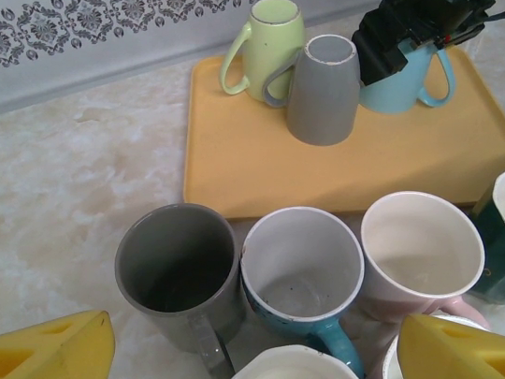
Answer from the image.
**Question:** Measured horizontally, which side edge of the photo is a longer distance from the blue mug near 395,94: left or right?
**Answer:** left

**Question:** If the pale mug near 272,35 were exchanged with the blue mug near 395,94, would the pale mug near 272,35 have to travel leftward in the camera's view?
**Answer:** no

